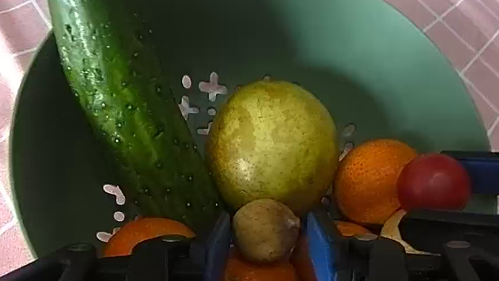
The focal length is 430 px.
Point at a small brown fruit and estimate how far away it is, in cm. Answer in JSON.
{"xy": [265, 234], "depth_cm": 15.2}
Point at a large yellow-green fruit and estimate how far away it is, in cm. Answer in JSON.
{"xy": [271, 143], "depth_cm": 17.4}
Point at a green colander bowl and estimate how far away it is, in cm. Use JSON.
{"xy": [294, 23], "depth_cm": 22.9}
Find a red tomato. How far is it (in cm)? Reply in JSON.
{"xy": [433, 182], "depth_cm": 14.2}
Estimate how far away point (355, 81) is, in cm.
23.5
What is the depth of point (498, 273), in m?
0.09
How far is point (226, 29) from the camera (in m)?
0.23
